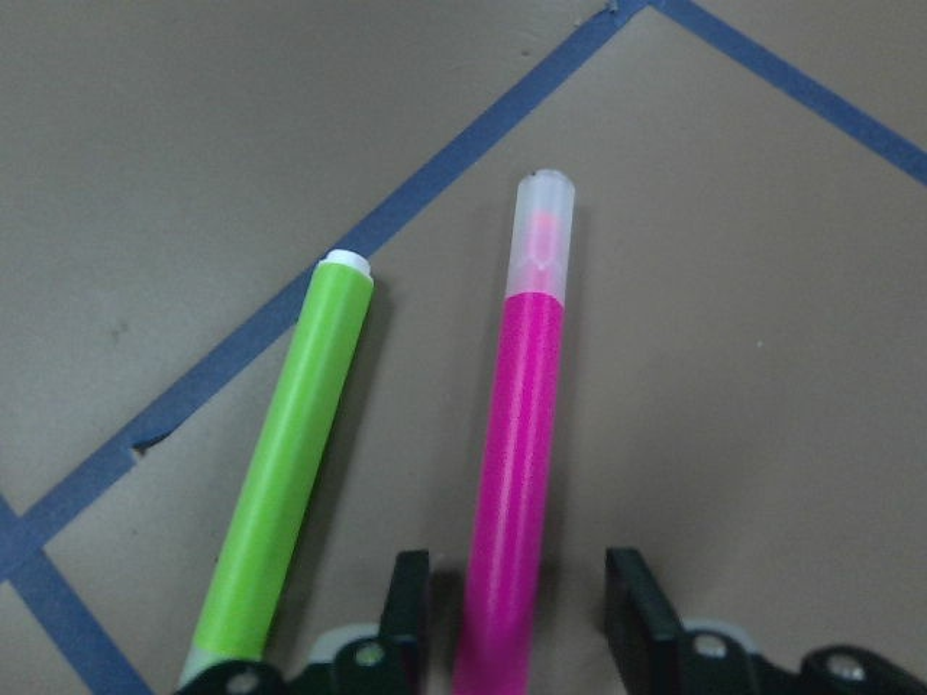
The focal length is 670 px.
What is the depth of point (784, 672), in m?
0.111
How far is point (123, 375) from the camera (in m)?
0.179
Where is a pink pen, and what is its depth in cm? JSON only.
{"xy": [494, 650], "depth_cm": 14.2}
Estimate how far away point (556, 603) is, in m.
0.157
